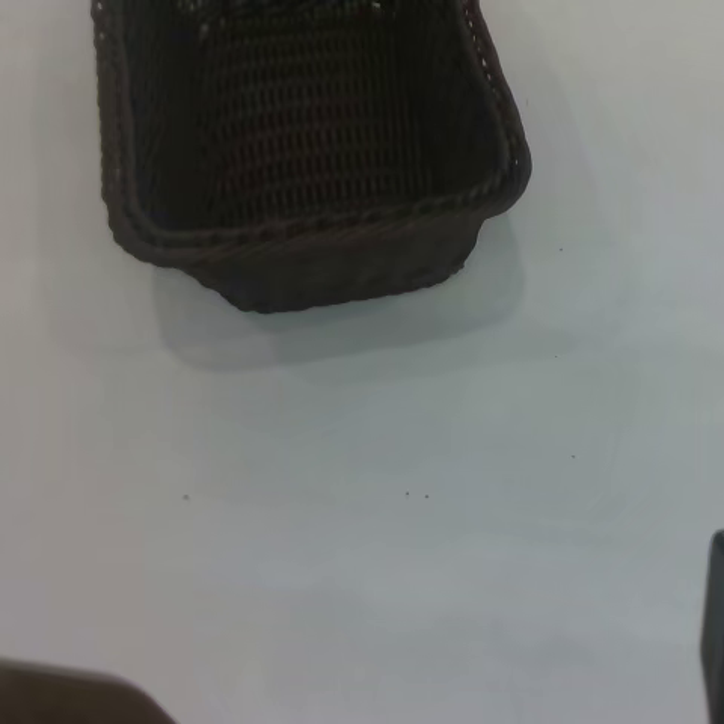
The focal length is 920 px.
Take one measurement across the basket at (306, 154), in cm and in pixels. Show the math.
Physical span ≈ 19.7 cm
Edge pixels: (103, 156), (528, 156)
Span in the image = 528 - 103 = 425 px
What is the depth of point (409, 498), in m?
0.461
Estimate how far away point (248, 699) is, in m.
0.409
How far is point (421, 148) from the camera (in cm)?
55.8
